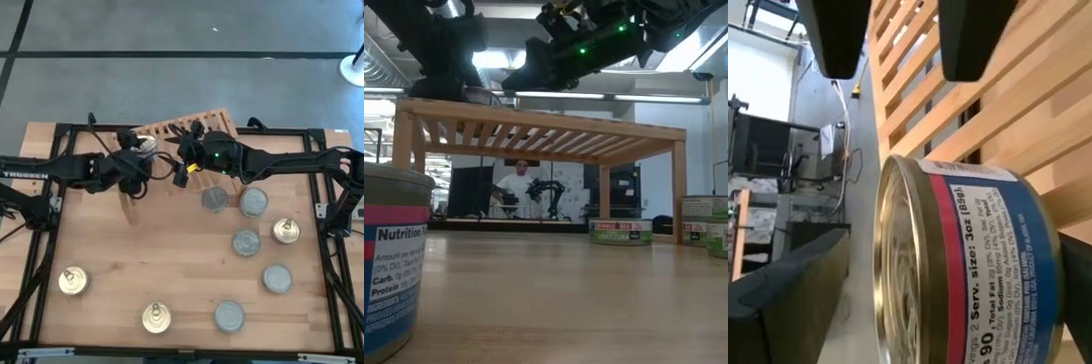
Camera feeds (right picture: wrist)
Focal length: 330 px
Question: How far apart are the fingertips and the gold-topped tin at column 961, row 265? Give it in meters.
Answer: 0.03 meters

